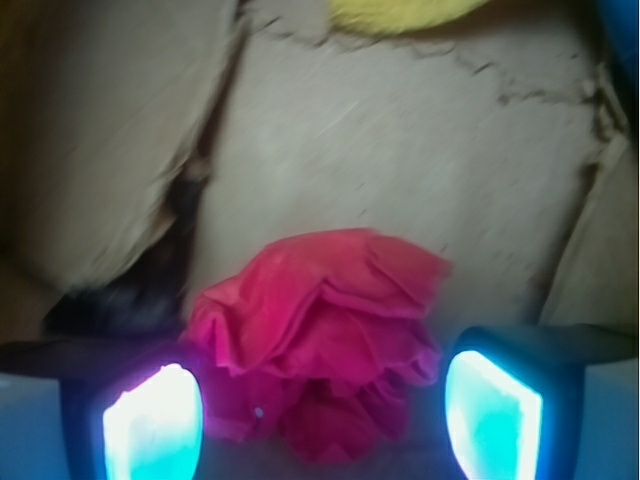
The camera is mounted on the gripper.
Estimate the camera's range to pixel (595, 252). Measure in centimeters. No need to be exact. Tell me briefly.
The distance between the lens and pixel (595, 252) is 8 centimetres.
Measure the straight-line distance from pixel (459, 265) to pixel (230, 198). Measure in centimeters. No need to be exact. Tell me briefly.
Taking depth into account, pixel (459, 265) and pixel (230, 198) are 7 centimetres apart.
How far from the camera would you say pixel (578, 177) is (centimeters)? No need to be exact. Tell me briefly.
Pixel (578, 177) sits 8 centimetres from the camera.
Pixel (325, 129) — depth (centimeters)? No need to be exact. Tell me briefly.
The depth of pixel (325, 129) is 10 centimetres.
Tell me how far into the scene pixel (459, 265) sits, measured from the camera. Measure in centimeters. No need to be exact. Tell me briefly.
Pixel (459, 265) sits 9 centimetres from the camera.
